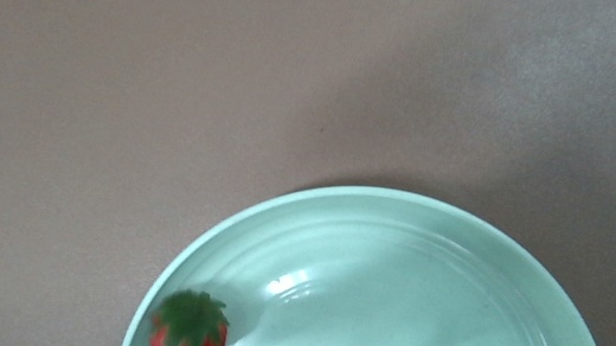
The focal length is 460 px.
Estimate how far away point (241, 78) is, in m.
0.201
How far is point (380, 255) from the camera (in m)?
0.193
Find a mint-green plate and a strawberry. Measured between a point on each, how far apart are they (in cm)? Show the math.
Mint-green plate: at (346, 283), depth ≈ 19.8 cm
Strawberry: at (188, 337), depth ≈ 18.2 cm
Difference in the image plane ≈ 6.7 cm
Depth difference = 19.8 - 18.2 = 1.6 cm
Straight-line distance = √(difference in the image plane² + depth difference²) = √(6.7² + 1.6²) = 6.9 cm
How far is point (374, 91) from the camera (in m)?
0.196
